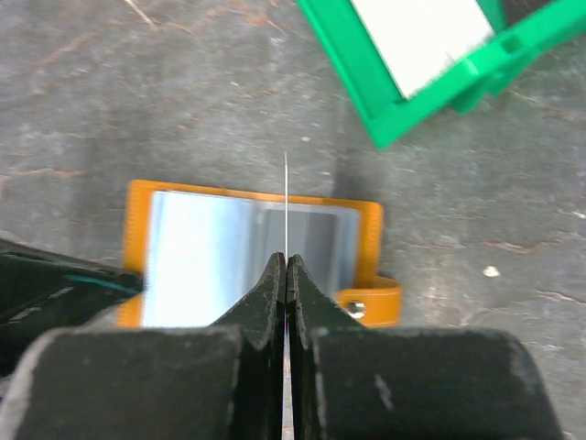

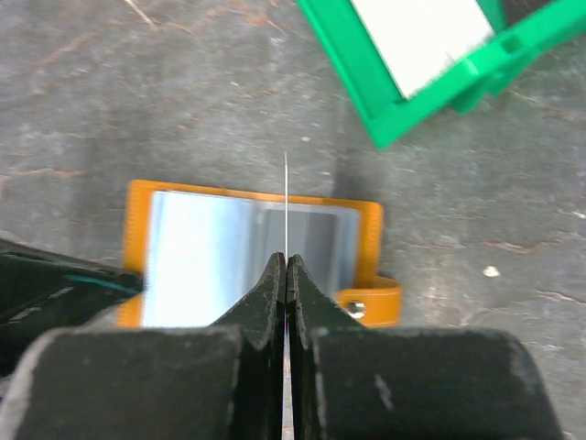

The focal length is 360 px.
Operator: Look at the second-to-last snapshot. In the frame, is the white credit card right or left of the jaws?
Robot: Right.
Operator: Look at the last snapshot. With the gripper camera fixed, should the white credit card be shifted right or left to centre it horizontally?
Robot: Left.
